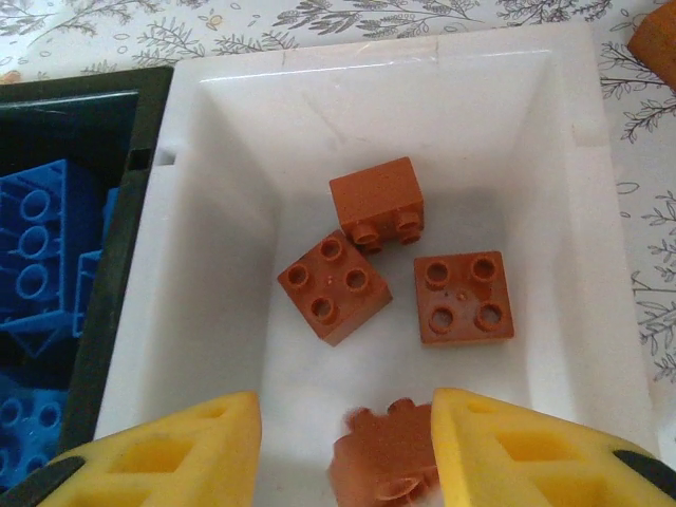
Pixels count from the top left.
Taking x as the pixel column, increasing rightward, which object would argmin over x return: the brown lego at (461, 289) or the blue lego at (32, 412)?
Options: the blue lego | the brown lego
the blue lego
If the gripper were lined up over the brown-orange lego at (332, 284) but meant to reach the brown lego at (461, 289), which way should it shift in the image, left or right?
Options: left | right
right
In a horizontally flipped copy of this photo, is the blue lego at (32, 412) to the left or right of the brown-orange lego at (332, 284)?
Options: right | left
right
